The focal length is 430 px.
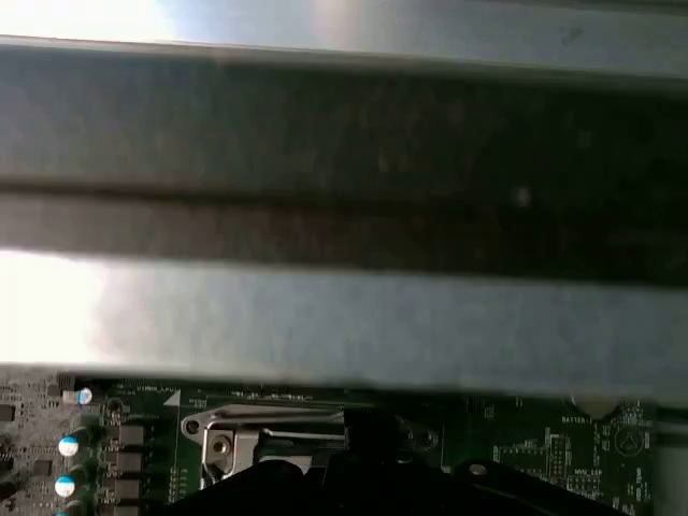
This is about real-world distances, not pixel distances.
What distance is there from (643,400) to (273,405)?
15.3 cm

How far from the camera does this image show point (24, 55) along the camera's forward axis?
195 mm

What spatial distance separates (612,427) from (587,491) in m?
0.03

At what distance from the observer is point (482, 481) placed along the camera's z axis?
0.10m

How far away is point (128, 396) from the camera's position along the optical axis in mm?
169

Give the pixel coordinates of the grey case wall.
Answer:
[345,323]

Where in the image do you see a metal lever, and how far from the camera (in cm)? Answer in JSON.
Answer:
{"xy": [269, 416], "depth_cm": 16.9}

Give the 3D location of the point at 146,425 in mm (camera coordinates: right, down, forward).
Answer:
(-78, 64, 166)

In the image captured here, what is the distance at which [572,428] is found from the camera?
17.4 cm

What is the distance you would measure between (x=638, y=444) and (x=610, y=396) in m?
0.03

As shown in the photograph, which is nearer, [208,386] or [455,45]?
[208,386]

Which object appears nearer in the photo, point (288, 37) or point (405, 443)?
point (405, 443)

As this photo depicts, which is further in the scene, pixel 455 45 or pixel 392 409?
pixel 455 45

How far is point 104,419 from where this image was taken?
169 mm

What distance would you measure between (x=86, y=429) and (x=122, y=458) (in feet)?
0.07

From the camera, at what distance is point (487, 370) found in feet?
0.57

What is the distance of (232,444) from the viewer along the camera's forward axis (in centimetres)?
16.5

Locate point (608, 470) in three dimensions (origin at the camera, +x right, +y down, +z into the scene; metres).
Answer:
(0.110, 0.085, 0.174)

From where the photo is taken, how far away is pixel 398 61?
0.20m
